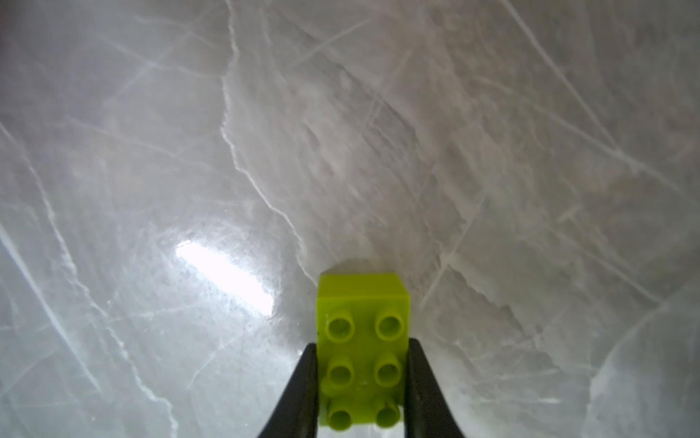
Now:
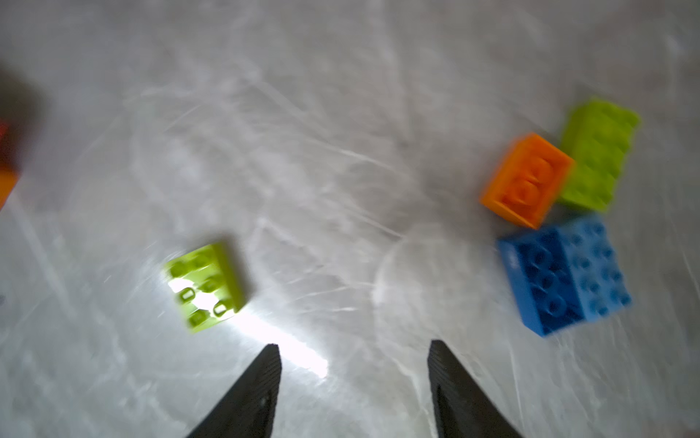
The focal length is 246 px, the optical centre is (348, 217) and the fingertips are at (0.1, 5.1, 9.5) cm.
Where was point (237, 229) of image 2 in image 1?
[405, 269]
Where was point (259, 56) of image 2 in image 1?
out of view
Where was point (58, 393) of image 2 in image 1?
out of view
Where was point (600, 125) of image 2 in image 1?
out of view
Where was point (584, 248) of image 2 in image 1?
out of view
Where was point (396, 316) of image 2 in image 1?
[615, 414]
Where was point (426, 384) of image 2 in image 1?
out of view
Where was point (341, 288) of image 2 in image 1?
[549, 372]
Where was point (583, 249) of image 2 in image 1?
out of view
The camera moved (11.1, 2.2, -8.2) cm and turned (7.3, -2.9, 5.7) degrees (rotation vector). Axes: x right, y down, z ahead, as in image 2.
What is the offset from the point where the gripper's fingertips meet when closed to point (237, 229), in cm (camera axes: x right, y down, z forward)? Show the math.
In image 1: (405, 269)
Lens distortion: small
With the camera's turn undone = (405, 269) rotated by (-7.3, 2.9, -5.7) degrees = (427, 297)
Shift in x = 427 - 237 = 190 px
Pixels from centre = 427 - 348 = 79 px
Depth = (focal length * move right - pixels from centre * move ahead) / shift = (246 * 11.1 - 79 * (-8.2)) / 190 = (2730.6 - (-647.8)) / 190 = 3378.4 / 190 = 17.8 cm
Right of the camera = (x - centre x) * depth / focal length = (237 - 348) * 17.8 / 246 = -8.0 cm
Down from the camera = (y - centre y) * depth / focal length = (229 - 217) * 17.8 / 246 = 0.9 cm
From the fingertips = (right, down, depth) - fingertips = (-8.0, 0.9, 17.8) - (0.1, 5.1, 9.5) = (-8.1, -4.2, 8.3) cm
Would closing now pinch that exact spot? no
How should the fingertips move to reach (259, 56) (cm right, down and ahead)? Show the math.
In image 1: out of view, so can't triangulate
Depth by eye: about 17.2 cm
Right of the camera: about -6.2 cm
Down from the camera: about -10.6 cm
From the fingertips = (right, down, depth) - fingertips = (-6.2, -10.6, 17.2) - (0.1, 5.1, 9.5) = (-6.3, -15.7, 7.7) cm
Would closing now pinch that exact spot? no
